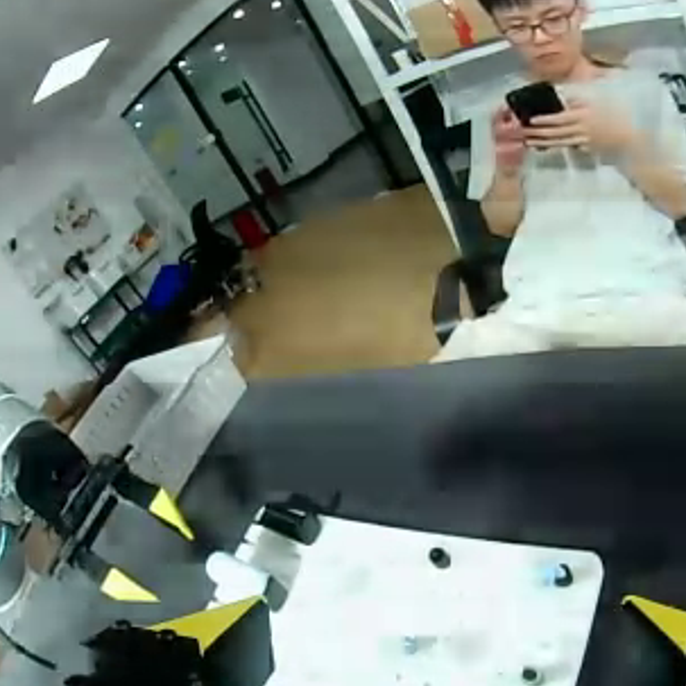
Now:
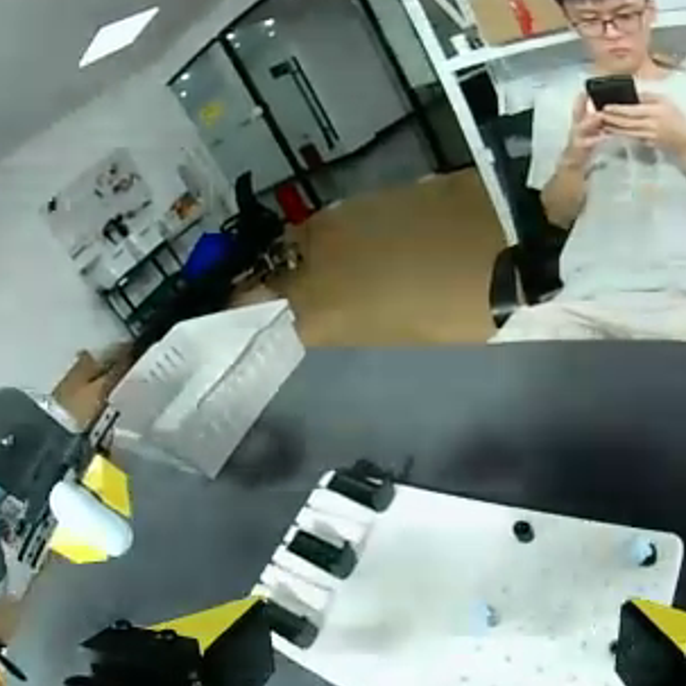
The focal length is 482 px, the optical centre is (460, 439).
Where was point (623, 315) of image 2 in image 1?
[568, 322]
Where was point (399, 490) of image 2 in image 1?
[325, 521]
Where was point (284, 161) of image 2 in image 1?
[239, 188]
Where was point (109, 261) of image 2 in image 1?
[71, 299]
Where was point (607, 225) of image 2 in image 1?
[548, 231]
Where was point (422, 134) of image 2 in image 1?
[374, 152]
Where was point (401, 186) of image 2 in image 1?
[357, 205]
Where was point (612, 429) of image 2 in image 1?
[531, 446]
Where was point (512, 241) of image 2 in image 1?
[460, 254]
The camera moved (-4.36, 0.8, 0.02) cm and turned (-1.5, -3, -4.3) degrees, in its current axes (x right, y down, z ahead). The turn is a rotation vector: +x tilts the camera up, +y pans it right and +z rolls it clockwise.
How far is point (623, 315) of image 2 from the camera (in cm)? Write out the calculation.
Same point in image 1: (568, 322)
Lens distortion: too large to triangulate
Depth ~ 77.1 cm
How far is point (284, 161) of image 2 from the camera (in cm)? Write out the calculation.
Same point in image 1: (239, 188)
Lens distortion: too large to triangulate
Depth ~ 401.0 cm
